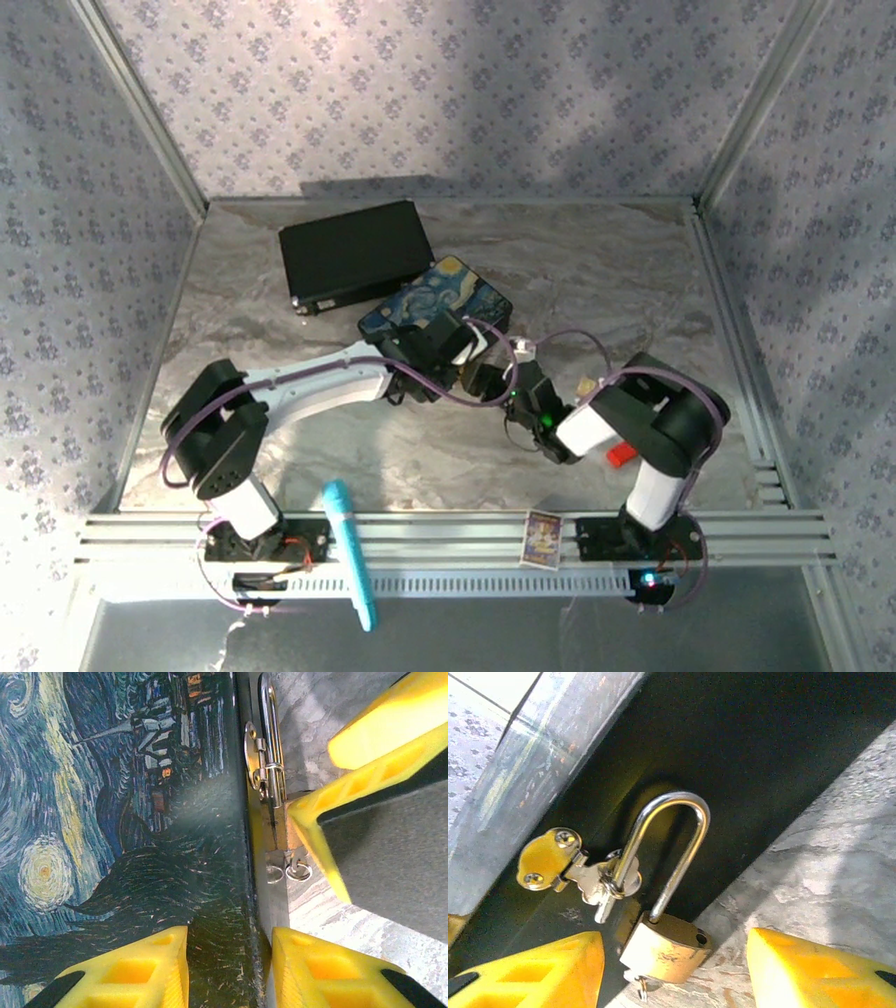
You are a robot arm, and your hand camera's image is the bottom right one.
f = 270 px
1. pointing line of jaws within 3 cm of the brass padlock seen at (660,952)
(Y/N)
Y
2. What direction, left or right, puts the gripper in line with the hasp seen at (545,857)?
left
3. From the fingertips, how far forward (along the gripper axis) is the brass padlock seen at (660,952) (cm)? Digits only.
0.7
